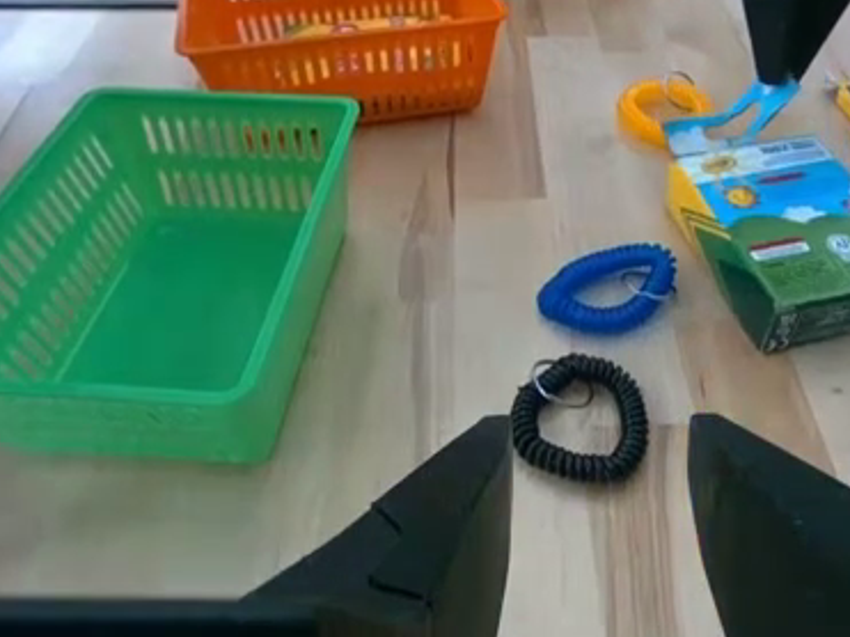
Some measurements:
* **lateral correction for the green tray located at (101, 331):** left
* **lateral correction for the box located at (823, 271):** right
